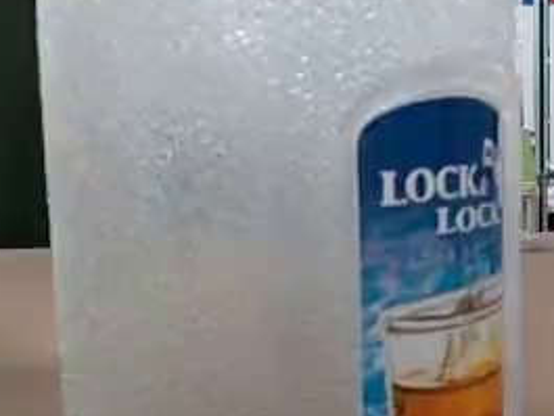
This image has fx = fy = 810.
1. Give the depth of the surface at x=185, y=371 relative to the camera. (in cm) Round it.
13
2. Estimate the distance between the camera and the surface at x=63, y=239. (in cm) Round it.
14
3. I'd like the distance from the camera to the surface at x=473, y=182. (in cm) Round it.
13
4. distance from camera to the bottle at x=285, y=241 (cm)? Round it.
12
5. What's the range from the camera to the surface at x=88, y=316 (cm)? Round it.
13
6. In this picture, how far from the camera is the surface at x=343, y=212 (cm)? Round it.
12
